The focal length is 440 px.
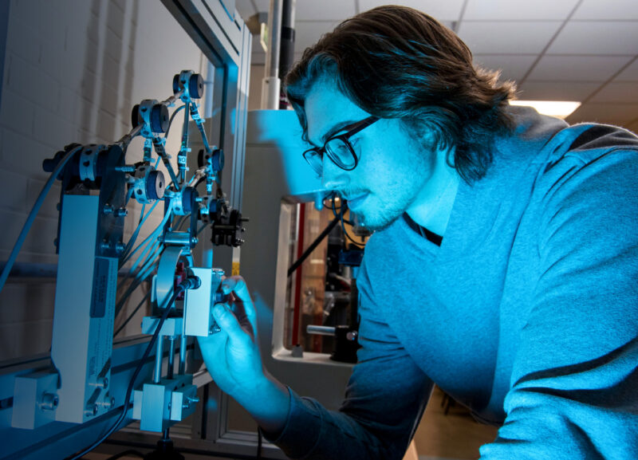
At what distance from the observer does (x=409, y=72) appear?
0.87 metres

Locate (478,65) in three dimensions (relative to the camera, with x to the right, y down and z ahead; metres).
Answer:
(0.38, -0.39, 1.06)

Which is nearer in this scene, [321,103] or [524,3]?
[321,103]

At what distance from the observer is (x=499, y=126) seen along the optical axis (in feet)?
2.85

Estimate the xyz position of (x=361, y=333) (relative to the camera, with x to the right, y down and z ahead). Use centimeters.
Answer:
(11, 26, 113)

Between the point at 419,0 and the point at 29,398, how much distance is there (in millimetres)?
3073

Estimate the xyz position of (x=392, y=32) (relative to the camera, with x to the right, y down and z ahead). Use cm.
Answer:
(15, -40, 90)

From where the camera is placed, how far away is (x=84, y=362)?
0.56 m

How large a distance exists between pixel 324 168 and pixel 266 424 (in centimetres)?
54

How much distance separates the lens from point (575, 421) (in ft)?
1.33

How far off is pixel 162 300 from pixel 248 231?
26.3 inches

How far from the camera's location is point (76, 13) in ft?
4.91

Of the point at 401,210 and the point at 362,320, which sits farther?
the point at 362,320

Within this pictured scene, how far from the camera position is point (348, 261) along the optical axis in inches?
53.9

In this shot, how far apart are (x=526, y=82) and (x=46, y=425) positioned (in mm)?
4485

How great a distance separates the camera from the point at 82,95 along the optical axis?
1557mm

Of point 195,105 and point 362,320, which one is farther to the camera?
point 362,320

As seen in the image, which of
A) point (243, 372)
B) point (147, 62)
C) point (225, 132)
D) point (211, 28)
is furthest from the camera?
point (147, 62)

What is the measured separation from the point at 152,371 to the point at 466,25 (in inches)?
127

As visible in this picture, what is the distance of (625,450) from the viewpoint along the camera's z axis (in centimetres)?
38

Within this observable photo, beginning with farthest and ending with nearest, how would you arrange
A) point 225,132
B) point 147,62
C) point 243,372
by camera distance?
1. point 147,62
2. point 225,132
3. point 243,372

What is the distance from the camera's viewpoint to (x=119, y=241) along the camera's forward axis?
62 centimetres

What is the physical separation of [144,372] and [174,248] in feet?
0.82
